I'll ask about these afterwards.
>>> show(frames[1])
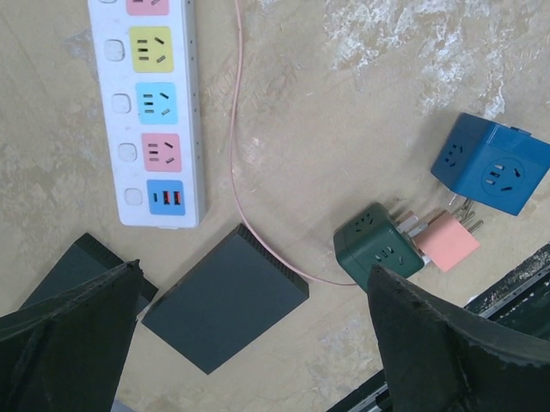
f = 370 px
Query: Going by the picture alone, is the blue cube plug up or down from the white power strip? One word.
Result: Down
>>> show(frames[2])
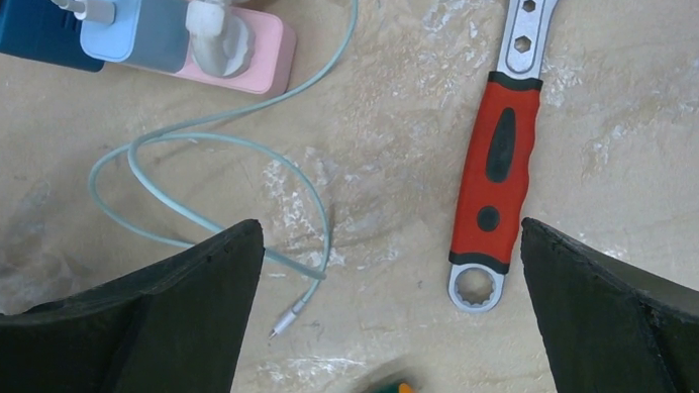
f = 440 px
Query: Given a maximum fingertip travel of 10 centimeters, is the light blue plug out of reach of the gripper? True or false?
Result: True
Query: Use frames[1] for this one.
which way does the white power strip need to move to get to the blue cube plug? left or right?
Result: Right
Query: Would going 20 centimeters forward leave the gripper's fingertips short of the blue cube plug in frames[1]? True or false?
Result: False
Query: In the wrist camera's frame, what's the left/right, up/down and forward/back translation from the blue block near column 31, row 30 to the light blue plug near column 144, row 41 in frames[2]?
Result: Right: 4.8 centimeters, down: 0.4 centimeters, forward: 0.7 centimeters
